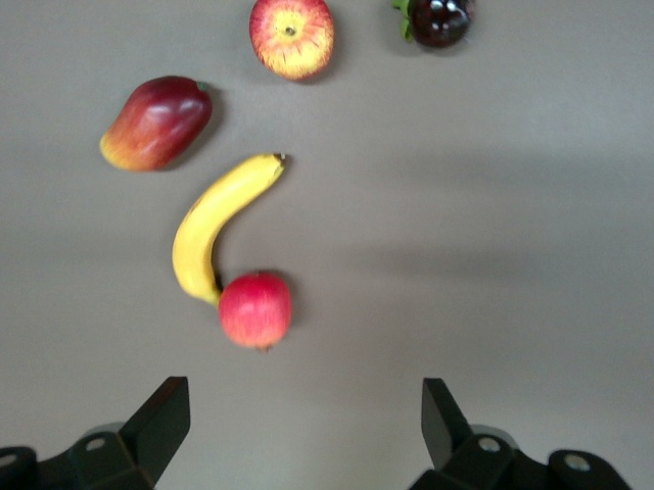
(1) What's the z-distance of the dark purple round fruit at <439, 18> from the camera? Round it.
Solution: about 33 cm
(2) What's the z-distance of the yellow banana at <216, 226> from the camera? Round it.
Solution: about 41 cm
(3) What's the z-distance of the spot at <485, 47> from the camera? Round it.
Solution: about 37 cm
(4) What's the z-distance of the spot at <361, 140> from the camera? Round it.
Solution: about 41 cm
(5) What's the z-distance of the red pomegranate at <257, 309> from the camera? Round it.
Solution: about 40 cm
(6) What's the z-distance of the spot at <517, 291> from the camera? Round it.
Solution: about 44 cm
